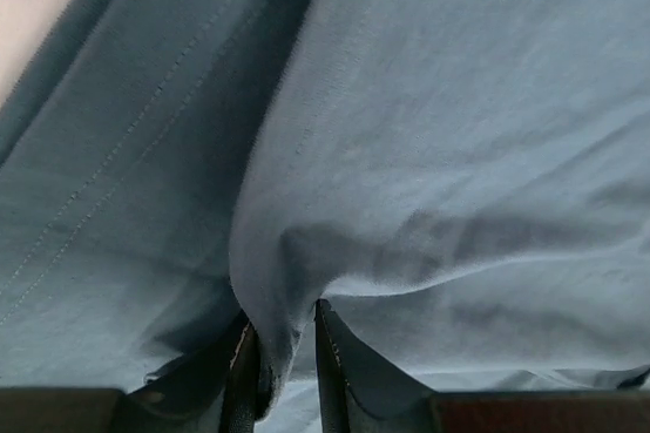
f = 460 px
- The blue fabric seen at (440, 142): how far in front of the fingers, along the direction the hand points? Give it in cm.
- ~2.4 cm
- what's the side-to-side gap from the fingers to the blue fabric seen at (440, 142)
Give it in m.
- 0.044 m to the right
